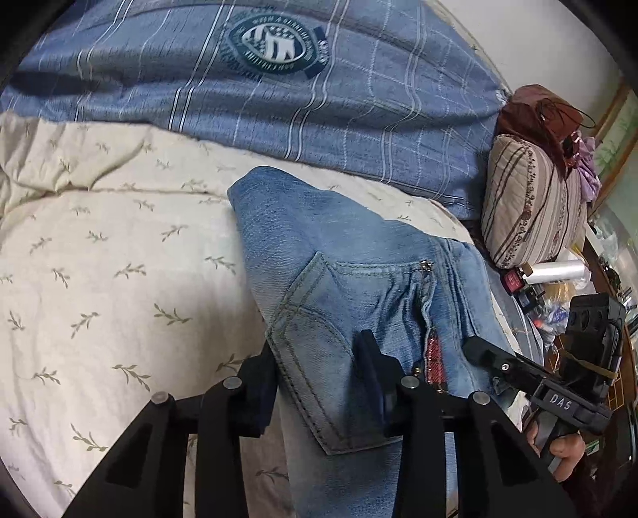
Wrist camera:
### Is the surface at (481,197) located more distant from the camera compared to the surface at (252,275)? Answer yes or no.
Yes

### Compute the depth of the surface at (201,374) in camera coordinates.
Approximately 12.6 cm

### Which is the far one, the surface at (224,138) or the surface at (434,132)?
The surface at (434,132)

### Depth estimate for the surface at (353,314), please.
Approximately 12.9 cm

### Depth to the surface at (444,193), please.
Approximately 44.8 cm

